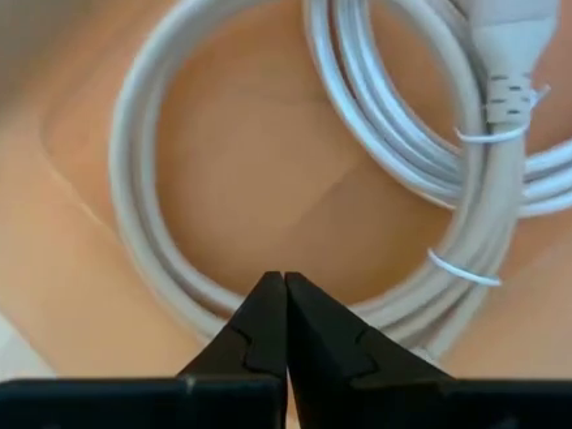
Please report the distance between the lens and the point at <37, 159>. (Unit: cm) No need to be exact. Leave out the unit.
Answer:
15
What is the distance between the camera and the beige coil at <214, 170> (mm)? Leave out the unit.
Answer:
155
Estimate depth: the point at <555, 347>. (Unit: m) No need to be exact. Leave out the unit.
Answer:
0.17
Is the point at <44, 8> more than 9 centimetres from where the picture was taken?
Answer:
Yep
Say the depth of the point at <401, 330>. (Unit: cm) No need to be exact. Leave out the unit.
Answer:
14
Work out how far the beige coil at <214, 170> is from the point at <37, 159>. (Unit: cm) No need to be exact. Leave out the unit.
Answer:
7
